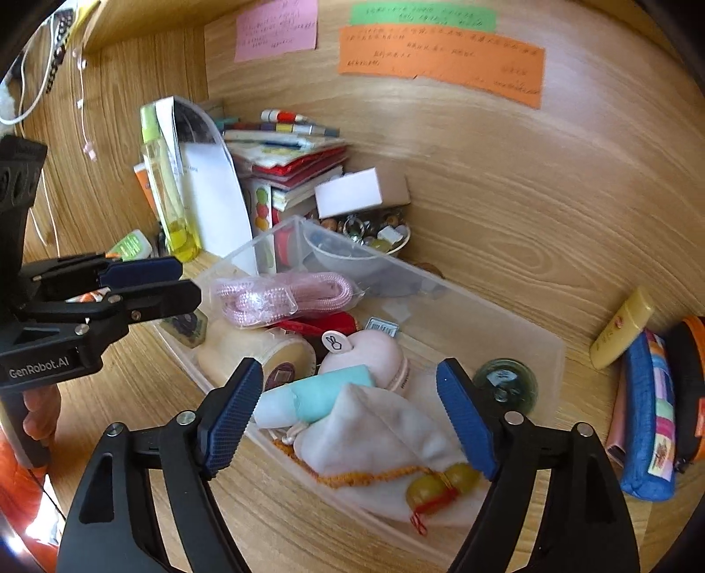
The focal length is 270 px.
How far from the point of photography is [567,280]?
226mm

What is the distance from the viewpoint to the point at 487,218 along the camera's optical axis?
0.25 m

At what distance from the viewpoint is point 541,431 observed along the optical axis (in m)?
0.06

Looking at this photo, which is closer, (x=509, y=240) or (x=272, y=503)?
(x=272, y=503)

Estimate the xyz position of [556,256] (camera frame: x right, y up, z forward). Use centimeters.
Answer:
(21.6, 3.7, 22.1)

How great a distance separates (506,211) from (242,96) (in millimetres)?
383

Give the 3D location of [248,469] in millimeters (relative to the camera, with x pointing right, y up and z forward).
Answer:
(-72, -126, 155)

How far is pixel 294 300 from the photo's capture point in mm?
156

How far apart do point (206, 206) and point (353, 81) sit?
21.9 centimetres

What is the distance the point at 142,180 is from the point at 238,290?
0.31m

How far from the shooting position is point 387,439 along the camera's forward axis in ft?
0.32

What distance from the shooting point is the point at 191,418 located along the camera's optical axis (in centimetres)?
6.9

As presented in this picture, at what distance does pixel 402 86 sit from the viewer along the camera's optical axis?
0.21m

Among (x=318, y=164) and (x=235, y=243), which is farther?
(x=235, y=243)

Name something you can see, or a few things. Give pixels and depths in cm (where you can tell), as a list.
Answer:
- pink rope (287, 295)
- blue pencil case (652, 419)
- white cloth pouch (375, 432): 9.4 cm
- clear plastic bin (547, 353)
- pink round case (370, 353): 15.9 cm
- mint-green tube (317, 397): 13.6 cm

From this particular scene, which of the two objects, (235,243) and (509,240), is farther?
(235,243)

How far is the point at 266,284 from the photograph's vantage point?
0.16m

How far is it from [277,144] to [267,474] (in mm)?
282
